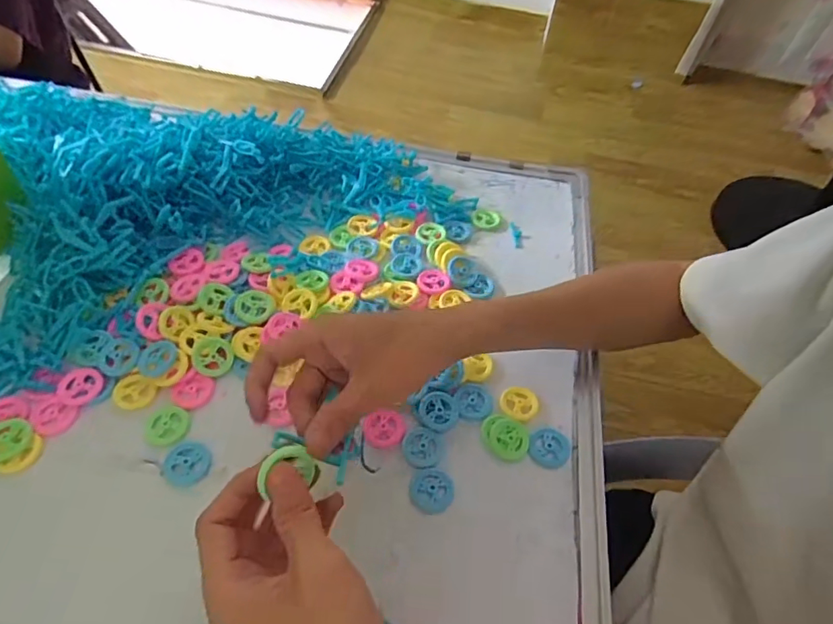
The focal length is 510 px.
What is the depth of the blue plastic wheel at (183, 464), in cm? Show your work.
Opposite edges: (161, 464), (212, 464)
Real span ≈ 3.5 cm
Span in pixels = 212 − 161 = 51 px
Distance from the camera = focal length × real span ÷ span in pixels = 510 × 3.5 ÷ 51 = 35.0 cm
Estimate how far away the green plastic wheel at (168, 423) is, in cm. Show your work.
Opposite edges: (145, 426), (190, 425)
Real span ≈ 3.2 cm
Span in pixels = √((190 − 145)² + (426 − 425)²) = 45 px
Distance from the camera = focal length × real span ÷ span in pixels = 510 × 3.2 ÷ 45 = 36.3 cm
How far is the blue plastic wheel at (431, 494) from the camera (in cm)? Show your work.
Opposite edges: (431, 468), (431, 515)
Real span ≈ 3.2 cm
Span in pixels = 515 − 468 = 47 px
Distance from the camera = focal length × real span ÷ span in pixels = 510 × 3.2 ÷ 47 = 34.7 cm
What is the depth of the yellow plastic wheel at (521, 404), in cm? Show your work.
Opposite edges: (498, 404), (539, 404)
Real span ≈ 3.2 cm
Span in pixels = 539 − 498 = 41 px
Distance from the camera = focal length × real span ÷ span in pixels = 510 × 3.2 ÷ 41 = 39.8 cm
